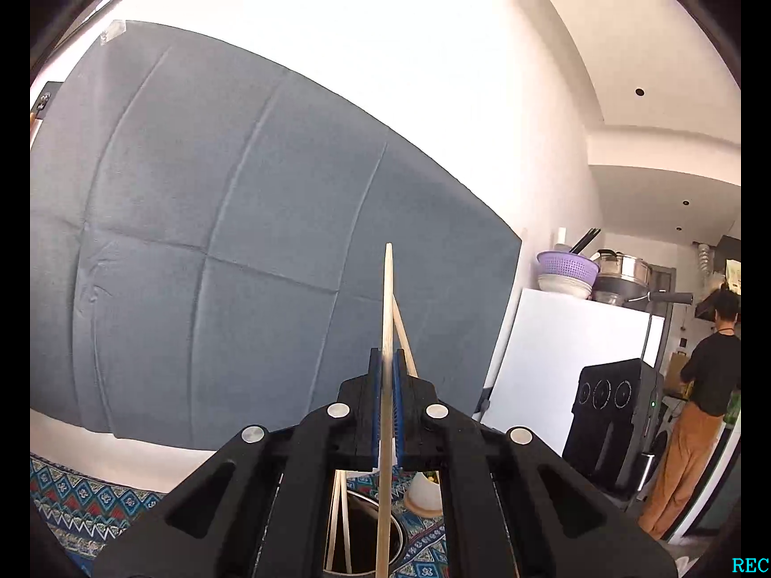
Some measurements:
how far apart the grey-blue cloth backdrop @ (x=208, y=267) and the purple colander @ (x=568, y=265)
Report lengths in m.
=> 0.895 metres.
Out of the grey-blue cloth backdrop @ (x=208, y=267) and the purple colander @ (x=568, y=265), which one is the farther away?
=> The purple colander.
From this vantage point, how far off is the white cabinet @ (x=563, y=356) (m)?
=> 0.691 metres.
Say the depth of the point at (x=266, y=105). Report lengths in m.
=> 0.295 metres.
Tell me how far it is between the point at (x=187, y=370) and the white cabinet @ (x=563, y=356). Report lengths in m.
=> 0.916 metres.
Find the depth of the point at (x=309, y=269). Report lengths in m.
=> 0.390 metres.
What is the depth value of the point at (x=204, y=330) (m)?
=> 0.304 metres.
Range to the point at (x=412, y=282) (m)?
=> 0.522 metres.
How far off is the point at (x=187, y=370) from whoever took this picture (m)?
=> 0.293 metres.
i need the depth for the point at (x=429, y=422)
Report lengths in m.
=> 0.073 metres.
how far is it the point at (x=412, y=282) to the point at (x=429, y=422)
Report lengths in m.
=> 0.454 metres.
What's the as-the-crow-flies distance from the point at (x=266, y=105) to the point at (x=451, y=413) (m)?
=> 0.415 metres.
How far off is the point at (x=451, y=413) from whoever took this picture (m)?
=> 0.076 metres.
